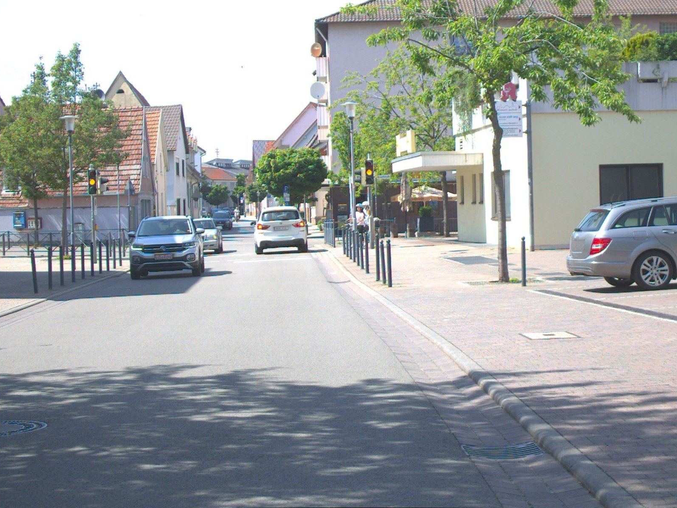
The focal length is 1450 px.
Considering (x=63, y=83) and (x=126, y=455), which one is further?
(x=63, y=83)

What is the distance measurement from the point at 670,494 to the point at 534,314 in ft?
37.1

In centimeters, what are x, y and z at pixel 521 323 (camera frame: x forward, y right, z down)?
(1725, 218, 82)

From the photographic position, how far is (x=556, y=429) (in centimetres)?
956

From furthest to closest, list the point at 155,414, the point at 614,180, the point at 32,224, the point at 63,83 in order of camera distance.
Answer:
1. the point at 32,224
2. the point at 63,83
3. the point at 614,180
4. the point at 155,414

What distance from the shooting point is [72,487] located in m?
7.87

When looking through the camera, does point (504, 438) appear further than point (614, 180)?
No

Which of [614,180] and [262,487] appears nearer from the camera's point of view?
[262,487]

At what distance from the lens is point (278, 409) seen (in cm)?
1070

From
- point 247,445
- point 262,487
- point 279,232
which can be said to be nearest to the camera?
point 262,487

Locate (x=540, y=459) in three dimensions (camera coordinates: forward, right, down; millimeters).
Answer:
(8814, 1229, 1244)

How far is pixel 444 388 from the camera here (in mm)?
11966

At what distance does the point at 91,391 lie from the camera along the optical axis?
1181cm

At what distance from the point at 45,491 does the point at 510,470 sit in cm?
269

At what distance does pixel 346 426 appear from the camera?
10.0m

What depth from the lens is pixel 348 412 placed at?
10496mm

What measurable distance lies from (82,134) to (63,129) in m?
0.94

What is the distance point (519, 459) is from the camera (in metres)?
8.82

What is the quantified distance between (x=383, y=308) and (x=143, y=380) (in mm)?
9346

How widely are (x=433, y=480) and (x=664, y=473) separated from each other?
1.27 metres

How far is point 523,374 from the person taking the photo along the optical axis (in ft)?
40.3

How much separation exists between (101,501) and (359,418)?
3199 millimetres

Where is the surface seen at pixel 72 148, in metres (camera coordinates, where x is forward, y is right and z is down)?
(53.06, -9.71, -3.82)
